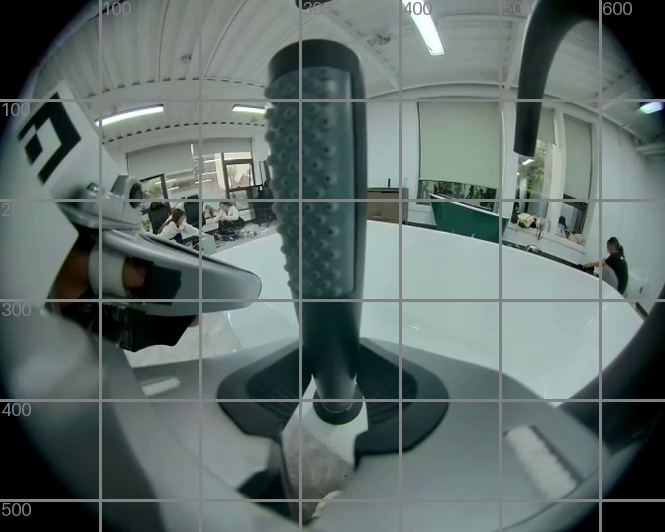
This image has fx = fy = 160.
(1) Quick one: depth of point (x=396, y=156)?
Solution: Approximately 8.5 feet.
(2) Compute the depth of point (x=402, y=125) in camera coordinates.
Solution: Approximately 7.3 feet.
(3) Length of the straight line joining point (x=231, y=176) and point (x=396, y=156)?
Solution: Approximately 14.1 feet.
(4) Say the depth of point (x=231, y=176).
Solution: Approximately 12.0 feet.
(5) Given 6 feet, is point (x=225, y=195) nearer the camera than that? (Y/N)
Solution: N.
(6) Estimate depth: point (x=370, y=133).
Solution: Approximately 8.7 feet.
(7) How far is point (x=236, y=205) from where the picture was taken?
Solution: Approximately 13.3 feet.
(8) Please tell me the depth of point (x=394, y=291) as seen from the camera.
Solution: Approximately 2.2 feet.
